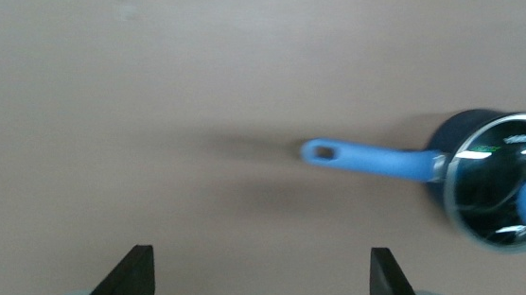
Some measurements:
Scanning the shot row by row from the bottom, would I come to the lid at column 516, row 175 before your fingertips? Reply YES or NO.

NO

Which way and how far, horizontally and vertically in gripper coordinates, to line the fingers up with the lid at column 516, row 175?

right: 27.4 centimeters, down: 2.9 centimeters

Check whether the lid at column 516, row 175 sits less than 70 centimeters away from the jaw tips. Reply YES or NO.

YES

